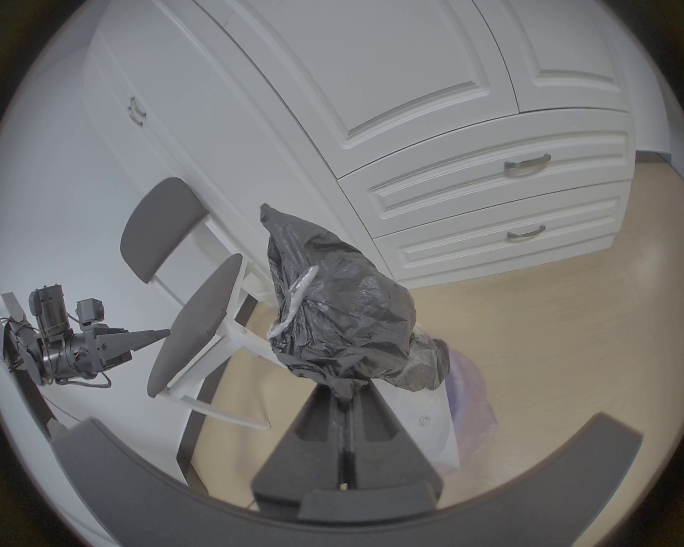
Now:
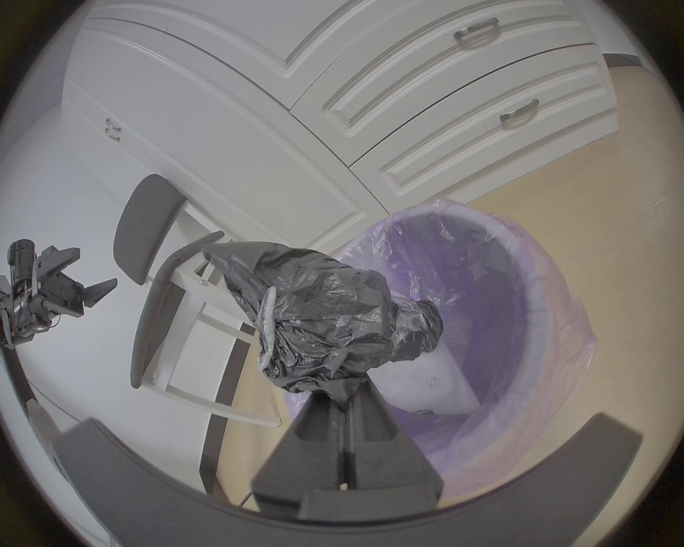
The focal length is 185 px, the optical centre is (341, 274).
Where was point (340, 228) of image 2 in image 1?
hidden
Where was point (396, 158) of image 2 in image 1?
[414, 243]
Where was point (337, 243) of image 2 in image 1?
hidden
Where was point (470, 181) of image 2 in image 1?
[465, 269]
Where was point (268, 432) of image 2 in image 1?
[257, 434]
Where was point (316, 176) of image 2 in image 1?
[342, 237]
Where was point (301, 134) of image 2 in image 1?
[341, 202]
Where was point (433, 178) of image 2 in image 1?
[437, 263]
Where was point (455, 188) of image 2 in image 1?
[451, 271]
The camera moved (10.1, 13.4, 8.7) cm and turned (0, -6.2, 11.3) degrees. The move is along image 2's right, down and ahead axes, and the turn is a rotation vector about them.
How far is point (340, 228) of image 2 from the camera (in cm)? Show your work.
Match in image 1: hidden, so can't triangulate
Depth ≈ 54.8 cm
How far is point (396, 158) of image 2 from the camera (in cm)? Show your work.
Match in image 1: (414, 243)
Lens distortion: too large to triangulate
Depth ≈ 36.0 cm
